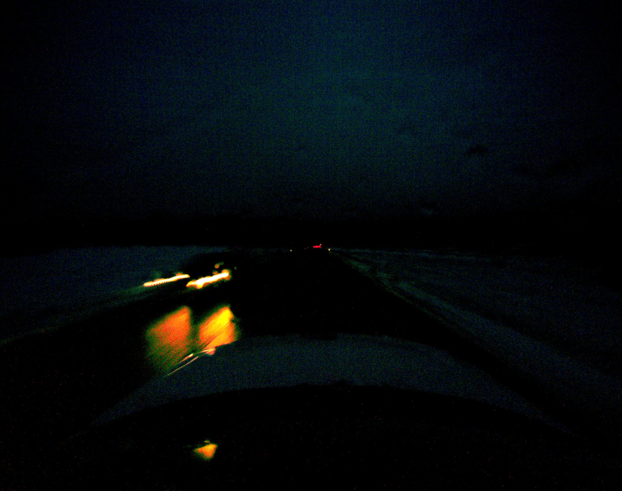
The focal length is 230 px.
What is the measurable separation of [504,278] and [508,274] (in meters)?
4.27

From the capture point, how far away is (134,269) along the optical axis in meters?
14.4

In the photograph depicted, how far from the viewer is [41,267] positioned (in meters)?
14.9

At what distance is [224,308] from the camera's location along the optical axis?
238 inches

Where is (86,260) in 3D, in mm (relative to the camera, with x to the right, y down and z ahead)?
(-19954, 1437, 20254)

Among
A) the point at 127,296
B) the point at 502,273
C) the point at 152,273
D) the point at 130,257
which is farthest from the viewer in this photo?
the point at 130,257

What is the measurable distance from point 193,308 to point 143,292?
13.3 feet

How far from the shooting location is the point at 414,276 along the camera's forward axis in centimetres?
1494

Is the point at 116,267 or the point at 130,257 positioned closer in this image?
the point at 116,267

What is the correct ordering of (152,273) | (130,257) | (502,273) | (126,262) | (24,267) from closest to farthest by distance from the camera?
(152,273) → (24,267) → (126,262) → (502,273) → (130,257)

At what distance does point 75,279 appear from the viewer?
10.7 meters

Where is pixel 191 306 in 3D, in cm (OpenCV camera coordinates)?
(-414, 207, 776)

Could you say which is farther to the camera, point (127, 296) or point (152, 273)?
point (152, 273)

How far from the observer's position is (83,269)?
1452 centimetres

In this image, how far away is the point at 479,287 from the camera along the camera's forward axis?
40.7 feet

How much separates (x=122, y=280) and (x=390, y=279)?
13162 mm

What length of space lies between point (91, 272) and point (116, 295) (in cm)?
555

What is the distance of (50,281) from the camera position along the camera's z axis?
993 cm

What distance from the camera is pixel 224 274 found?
27.4 feet

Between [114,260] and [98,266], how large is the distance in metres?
6.75

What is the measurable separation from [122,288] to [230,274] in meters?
5.79

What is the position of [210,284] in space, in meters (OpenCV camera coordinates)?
(-3.57, 1.35, 7.96)

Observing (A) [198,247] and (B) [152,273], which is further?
(B) [152,273]
